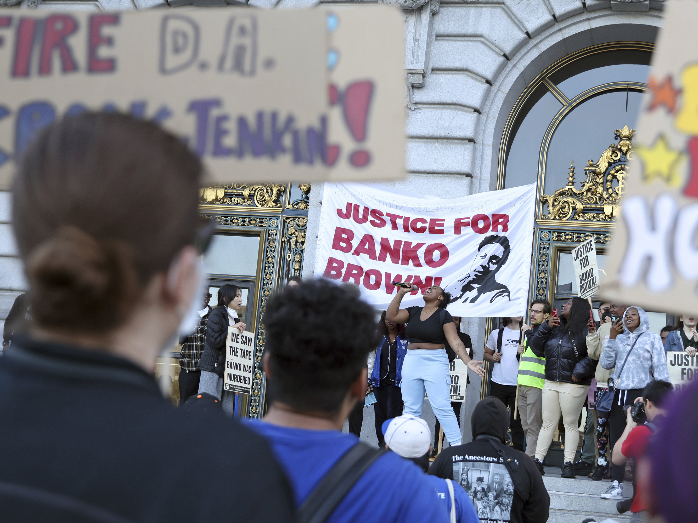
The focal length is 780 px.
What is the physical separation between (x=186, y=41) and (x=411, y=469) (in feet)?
4.76

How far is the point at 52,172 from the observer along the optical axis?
118 cm

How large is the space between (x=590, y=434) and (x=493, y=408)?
5.56 m

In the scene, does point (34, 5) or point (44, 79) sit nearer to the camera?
point (44, 79)

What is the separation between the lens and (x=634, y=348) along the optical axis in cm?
810

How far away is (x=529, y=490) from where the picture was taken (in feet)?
14.8

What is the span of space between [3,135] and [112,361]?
1.42 meters

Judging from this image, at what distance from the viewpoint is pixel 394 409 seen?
8.91 metres

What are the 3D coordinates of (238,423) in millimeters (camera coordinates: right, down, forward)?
(-168, 246, 1180)

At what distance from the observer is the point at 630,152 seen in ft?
38.3

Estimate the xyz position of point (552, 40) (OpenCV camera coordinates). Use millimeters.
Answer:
(2971, -3237, 11370)

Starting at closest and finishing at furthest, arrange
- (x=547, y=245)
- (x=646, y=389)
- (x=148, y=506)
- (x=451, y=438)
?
(x=148, y=506)
(x=646, y=389)
(x=451, y=438)
(x=547, y=245)

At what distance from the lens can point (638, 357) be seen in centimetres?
807

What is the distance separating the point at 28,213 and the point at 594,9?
11421 millimetres

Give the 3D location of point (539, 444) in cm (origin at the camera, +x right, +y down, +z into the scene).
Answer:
(215, 207, 877)

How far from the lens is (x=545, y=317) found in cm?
959

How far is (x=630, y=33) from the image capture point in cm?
1147

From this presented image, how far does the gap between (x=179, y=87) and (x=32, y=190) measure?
1237mm

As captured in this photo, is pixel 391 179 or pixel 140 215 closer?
pixel 140 215

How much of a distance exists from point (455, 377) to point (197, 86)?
25.9ft

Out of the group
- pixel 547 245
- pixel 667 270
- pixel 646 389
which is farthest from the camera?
pixel 547 245

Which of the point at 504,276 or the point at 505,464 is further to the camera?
the point at 504,276

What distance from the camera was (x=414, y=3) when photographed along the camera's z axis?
11.1 meters
